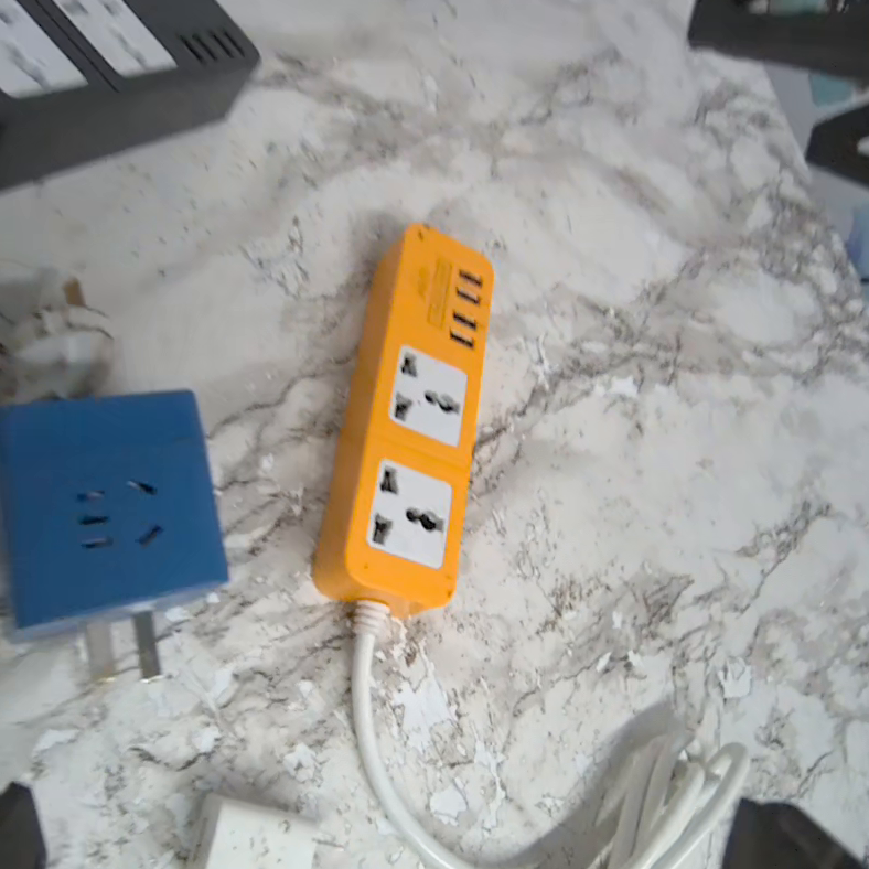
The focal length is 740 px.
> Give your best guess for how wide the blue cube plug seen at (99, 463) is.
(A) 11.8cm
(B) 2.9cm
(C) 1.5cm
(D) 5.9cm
D
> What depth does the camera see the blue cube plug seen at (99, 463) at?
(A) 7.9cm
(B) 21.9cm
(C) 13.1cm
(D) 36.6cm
B
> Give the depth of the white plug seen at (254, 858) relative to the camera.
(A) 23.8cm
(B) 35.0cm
A
